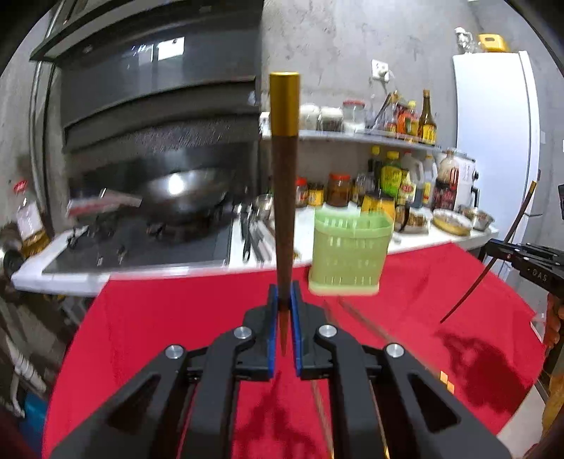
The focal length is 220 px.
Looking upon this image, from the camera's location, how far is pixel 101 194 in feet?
1.036

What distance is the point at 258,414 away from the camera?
19.1cm

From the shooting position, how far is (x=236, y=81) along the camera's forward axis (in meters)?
0.595

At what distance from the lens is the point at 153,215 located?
18.69 inches

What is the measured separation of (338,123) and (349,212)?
0.334 m

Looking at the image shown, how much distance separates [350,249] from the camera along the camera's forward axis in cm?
35.2

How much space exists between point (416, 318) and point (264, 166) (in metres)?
0.702

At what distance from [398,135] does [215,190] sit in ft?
2.341

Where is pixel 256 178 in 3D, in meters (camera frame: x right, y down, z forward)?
(-0.097, -0.227, 0.806)

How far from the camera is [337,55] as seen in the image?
0.623 m

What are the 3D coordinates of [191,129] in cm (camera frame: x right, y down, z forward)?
(-33.0, -40.1, 68.1)

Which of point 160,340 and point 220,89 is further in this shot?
point 220,89

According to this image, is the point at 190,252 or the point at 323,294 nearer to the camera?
the point at 323,294

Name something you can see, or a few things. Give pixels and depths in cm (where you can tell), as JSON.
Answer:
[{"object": "red cloth", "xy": [176, 318], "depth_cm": 32.4}, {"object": "white fridge", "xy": [494, 134]}, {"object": "light green slotted utensil basket", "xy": [349, 256], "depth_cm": 35.9}, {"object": "brown chopstick", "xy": [284, 212], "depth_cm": 5.8}]

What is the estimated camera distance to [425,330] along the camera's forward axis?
0.932 feet

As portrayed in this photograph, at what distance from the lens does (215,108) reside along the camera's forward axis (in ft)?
2.104

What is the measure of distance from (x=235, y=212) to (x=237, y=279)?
374 mm

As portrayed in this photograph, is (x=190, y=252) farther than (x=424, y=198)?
No
